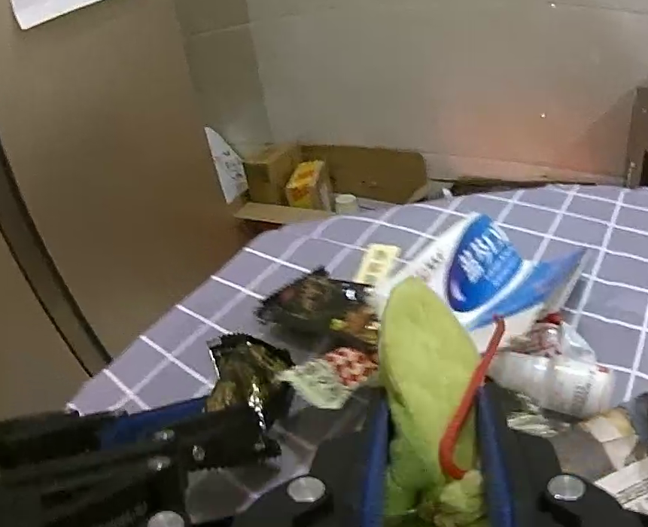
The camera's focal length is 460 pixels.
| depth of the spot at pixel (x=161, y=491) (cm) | 10.3 |
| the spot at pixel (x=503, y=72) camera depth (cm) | 89.9 |
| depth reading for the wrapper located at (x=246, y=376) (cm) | 19.0 |
